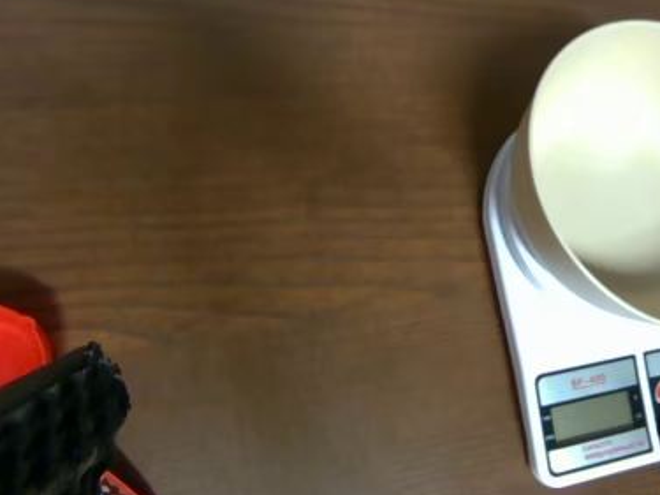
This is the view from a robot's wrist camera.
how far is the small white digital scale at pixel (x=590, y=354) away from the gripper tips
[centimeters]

27.0 cm

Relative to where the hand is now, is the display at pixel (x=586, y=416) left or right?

right

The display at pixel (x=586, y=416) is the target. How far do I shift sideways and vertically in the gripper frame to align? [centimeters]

10.8 cm right / 18.8 cm down

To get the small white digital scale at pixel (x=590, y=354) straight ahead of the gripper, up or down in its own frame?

down

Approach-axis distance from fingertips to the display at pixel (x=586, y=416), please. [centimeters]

16.2 cm

